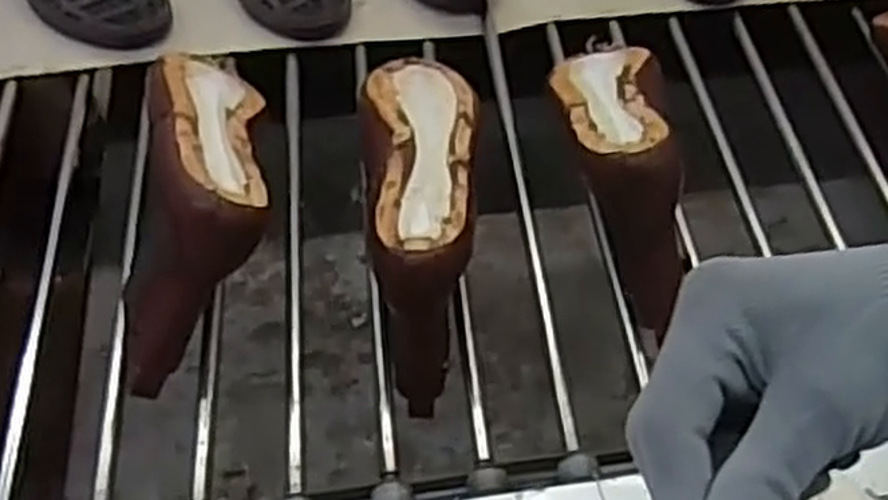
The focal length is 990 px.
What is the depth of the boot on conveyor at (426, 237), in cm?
73.5
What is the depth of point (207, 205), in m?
0.639
